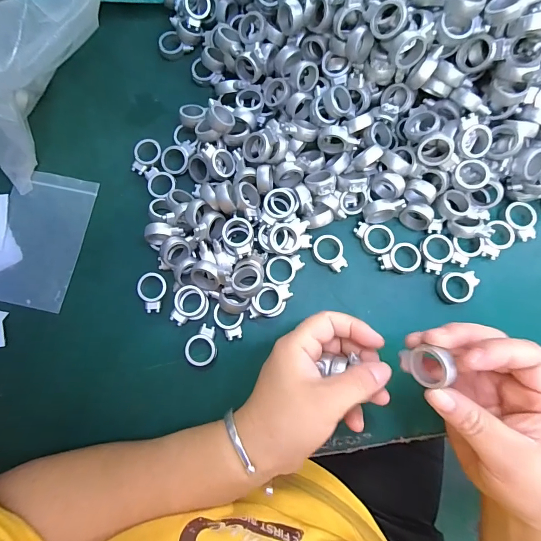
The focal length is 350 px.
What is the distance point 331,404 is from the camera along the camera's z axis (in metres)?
0.22

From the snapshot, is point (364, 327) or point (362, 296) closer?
point (364, 327)

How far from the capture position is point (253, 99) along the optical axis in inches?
12.65

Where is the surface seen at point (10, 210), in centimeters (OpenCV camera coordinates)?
(-24.4, -5.6, 29.6)

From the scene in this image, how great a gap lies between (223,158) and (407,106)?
0.17 metres

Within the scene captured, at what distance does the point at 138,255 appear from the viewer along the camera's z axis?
0.975 feet

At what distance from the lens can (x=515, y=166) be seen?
1.008 feet

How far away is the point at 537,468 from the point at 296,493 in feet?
0.56

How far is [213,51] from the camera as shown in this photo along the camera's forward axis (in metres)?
0.32

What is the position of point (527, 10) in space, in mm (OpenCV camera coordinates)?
(179, -184, 258)

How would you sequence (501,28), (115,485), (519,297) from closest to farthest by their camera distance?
(115,485) → (501,28) → (519,297)

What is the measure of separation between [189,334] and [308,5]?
0.960ft

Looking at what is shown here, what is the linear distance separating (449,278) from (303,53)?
9.56 inches

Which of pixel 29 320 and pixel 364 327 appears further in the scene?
pixel 29 320

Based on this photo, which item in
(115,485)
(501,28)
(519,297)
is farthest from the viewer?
(519,297)

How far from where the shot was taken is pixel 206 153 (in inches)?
11.25

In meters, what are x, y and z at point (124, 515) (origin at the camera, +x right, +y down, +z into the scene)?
(-0.092, 0.152, 0.215)

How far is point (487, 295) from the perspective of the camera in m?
0.32

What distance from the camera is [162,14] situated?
1.096 ft

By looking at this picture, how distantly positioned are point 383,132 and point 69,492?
0.37 meters

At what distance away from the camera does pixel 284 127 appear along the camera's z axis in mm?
300

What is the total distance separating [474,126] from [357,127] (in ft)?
0.29

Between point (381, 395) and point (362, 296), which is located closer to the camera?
point (381, 395)
